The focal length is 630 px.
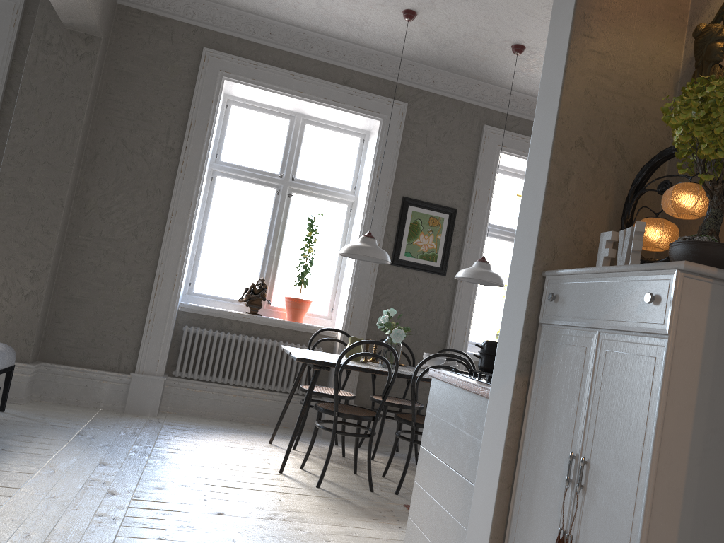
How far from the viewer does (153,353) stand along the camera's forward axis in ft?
16.1

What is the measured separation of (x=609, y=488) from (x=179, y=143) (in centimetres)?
442

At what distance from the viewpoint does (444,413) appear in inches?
107

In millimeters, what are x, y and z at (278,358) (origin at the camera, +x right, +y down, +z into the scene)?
(-938, 733, 5298)

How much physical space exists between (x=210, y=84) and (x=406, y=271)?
2.26 m

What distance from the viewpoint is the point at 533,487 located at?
192 centimetres

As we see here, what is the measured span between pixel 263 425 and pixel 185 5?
138 inches

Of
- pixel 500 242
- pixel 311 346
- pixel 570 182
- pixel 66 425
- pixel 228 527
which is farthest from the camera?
pixel 500 242

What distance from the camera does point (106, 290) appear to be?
486cm

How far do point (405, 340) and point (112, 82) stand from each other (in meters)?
3.17

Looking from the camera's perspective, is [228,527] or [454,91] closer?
[228,527]

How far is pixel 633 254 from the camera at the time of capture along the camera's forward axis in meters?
1.78

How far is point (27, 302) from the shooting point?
14.9 ft

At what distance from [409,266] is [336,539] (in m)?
2.92

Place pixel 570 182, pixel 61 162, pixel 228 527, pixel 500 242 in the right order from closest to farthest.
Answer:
pixel 570 182 < pixel 228 527 < pixel 61 162 < pixel 500 242

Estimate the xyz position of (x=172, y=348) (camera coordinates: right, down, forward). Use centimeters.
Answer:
(-179, 63, 518)

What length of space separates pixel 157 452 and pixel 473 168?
3534 millimetres

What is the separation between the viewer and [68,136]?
4.64 meters

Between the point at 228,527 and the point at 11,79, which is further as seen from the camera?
the point at 11,79

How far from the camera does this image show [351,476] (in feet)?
13.5

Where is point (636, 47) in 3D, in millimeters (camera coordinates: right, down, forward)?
(882, -800, 2231)

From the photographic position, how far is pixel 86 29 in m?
4.62
